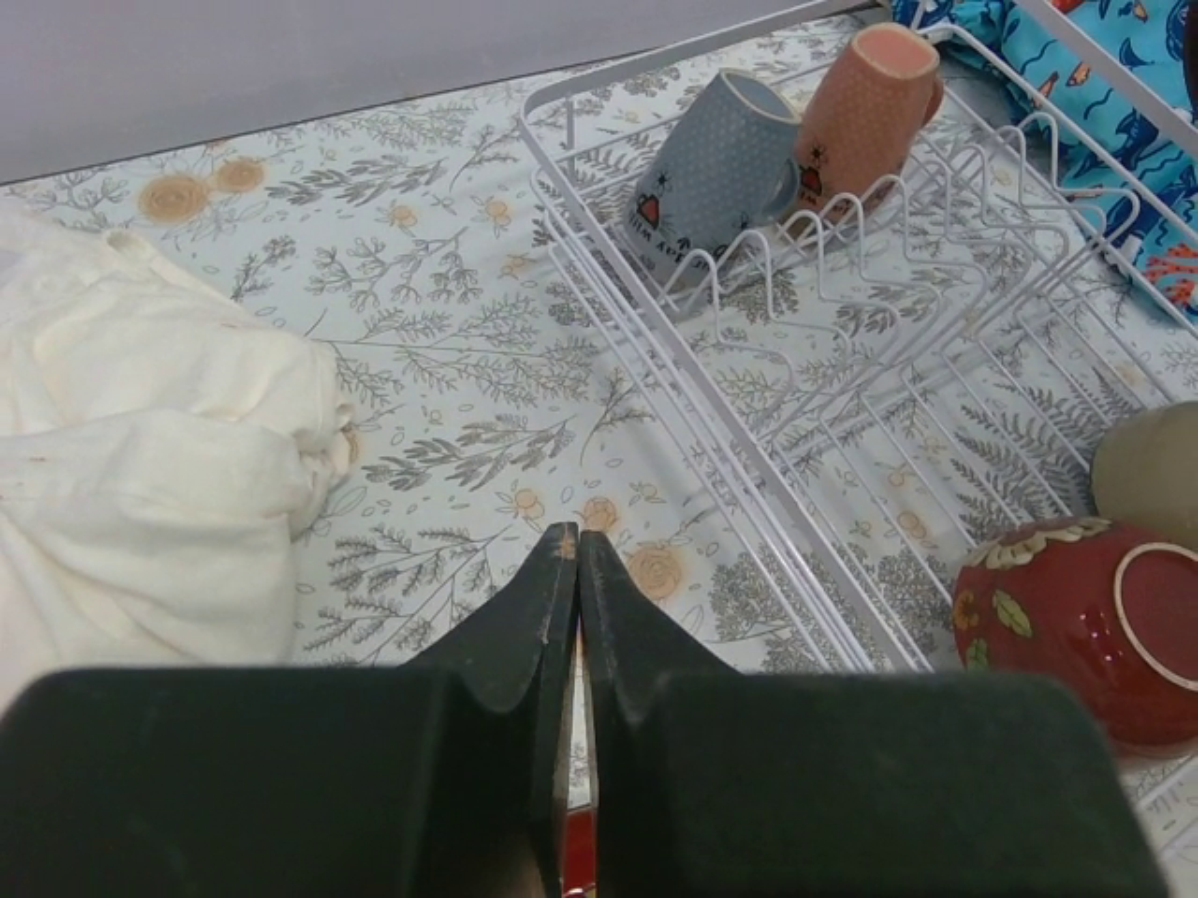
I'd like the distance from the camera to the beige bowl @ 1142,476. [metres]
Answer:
0.358 metres
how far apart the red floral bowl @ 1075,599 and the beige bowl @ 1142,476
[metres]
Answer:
0.114 metres
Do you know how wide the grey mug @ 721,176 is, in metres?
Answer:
0.064 metres
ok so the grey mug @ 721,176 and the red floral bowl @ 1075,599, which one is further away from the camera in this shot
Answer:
the grey mug
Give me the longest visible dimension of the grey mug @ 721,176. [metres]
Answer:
0.104 metres
